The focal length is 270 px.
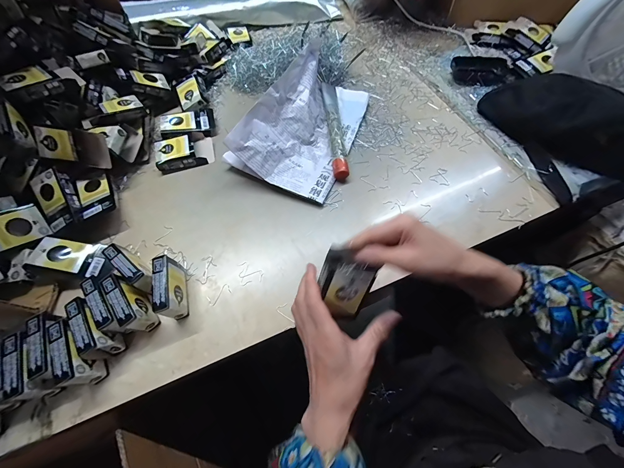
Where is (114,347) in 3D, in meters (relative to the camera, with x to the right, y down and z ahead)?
(-0.253, 0.145, 0.347)

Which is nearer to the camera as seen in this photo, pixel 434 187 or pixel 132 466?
pixel 132 466

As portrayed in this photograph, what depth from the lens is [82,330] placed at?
31.8 cm

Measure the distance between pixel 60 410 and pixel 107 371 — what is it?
62 millimetres

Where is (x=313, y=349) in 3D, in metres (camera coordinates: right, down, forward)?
(0.001, 0.120, 0.284)

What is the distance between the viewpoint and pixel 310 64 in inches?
19.12

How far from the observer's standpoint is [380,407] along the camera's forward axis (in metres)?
0.497

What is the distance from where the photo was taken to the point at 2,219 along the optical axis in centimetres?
37.2

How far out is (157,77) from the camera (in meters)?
0.546

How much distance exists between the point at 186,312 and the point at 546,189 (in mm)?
585

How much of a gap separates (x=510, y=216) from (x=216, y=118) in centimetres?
56.4

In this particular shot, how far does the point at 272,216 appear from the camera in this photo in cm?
45.1

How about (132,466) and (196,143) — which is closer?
(132,466)

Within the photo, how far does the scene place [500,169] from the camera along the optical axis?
18.31 inches

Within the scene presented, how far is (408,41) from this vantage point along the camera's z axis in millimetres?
647

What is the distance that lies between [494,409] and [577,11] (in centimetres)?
67.0

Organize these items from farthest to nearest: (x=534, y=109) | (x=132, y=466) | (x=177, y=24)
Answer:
(x=177, y=24) > (x=534, y=109) > (x=132, y=466)

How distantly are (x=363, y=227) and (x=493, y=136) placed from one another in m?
0.312

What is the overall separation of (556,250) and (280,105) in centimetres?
61.6

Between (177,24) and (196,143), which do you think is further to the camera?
(177,24)

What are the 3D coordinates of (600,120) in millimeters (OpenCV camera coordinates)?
(433, -170, 408)

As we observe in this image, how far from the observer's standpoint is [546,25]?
1.961ft

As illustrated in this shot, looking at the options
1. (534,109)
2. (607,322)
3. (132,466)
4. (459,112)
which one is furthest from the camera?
(459,112)
